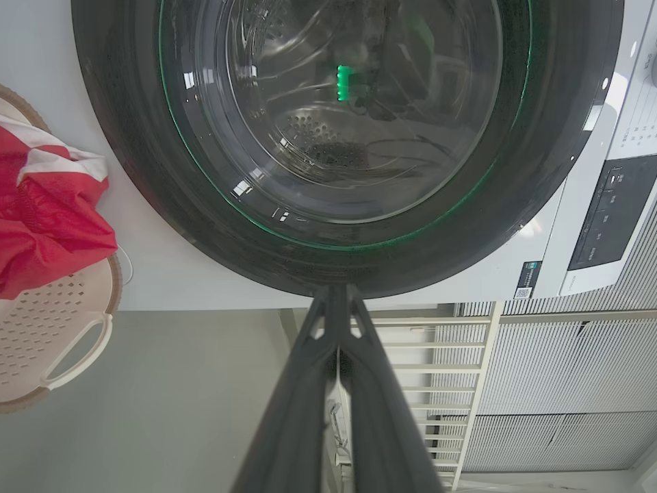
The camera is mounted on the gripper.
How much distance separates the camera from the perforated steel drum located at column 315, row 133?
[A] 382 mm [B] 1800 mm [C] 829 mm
[A] 382 mm
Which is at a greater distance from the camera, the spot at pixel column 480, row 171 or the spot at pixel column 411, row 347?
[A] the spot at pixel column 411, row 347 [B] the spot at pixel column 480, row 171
[A] the spot at pixel column 411, row 347
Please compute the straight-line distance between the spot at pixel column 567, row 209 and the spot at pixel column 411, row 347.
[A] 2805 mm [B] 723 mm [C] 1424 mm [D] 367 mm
[C] 1424 mm
